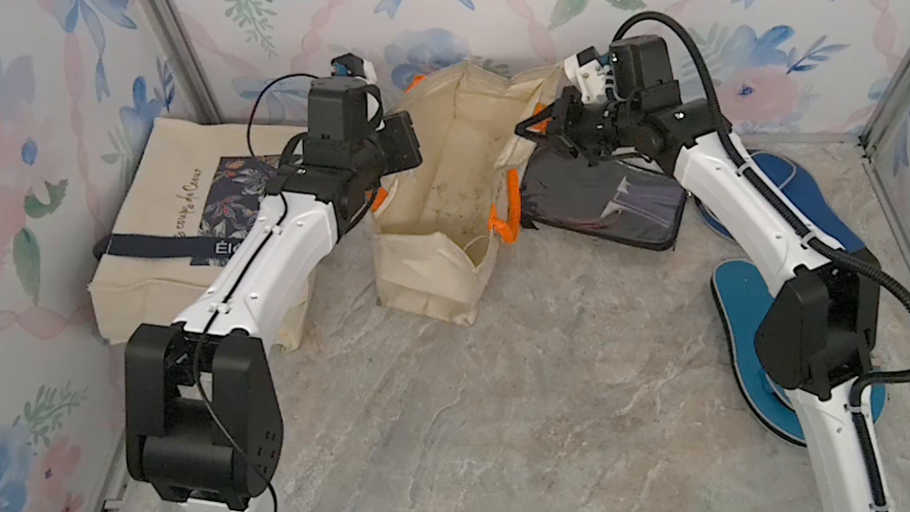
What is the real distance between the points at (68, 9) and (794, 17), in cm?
102.9
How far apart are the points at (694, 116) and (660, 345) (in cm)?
39.1
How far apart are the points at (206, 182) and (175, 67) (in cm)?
23.6
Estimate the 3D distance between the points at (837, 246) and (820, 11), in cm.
59.3
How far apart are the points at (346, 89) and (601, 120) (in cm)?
30.4
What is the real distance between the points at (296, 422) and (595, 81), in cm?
59.9
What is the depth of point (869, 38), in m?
1.109
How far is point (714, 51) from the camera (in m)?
1.126
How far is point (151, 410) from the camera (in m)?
0.472
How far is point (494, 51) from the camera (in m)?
1.129
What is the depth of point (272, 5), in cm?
105.9
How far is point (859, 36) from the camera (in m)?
1.104
